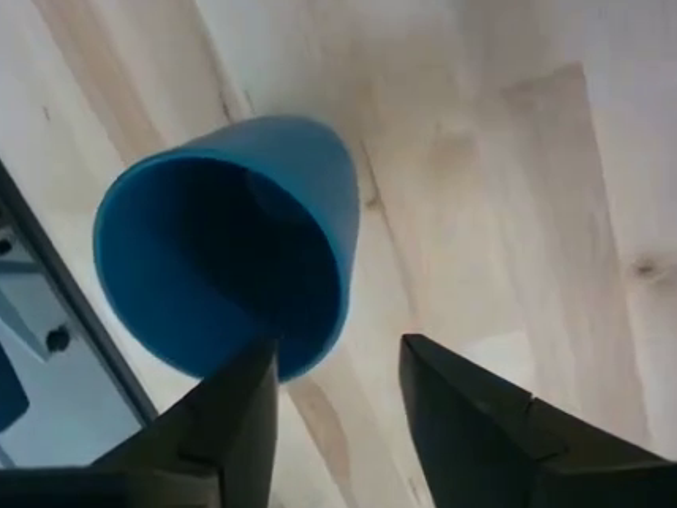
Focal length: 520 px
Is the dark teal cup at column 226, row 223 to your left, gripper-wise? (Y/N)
Y
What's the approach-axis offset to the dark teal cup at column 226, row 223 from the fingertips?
~0.130 m
